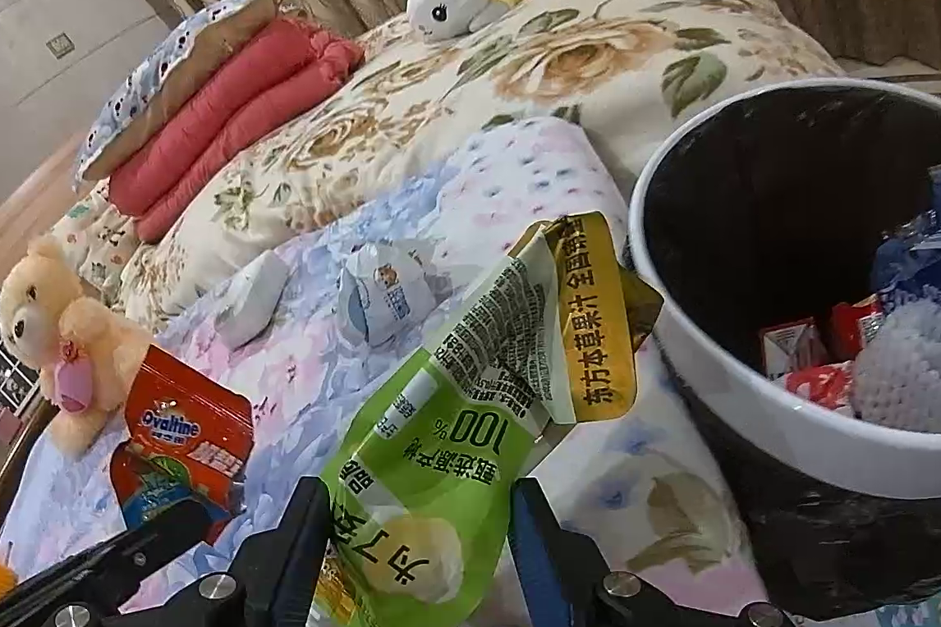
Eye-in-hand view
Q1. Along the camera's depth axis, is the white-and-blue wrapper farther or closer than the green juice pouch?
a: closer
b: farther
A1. b

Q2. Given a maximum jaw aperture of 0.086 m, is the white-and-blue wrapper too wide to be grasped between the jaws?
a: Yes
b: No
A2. b

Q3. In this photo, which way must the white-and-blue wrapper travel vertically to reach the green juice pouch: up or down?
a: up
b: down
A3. b

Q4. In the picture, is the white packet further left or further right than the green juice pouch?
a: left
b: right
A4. a

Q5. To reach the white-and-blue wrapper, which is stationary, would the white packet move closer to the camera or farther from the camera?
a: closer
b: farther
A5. a

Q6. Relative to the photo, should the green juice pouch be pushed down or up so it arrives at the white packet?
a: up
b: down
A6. a

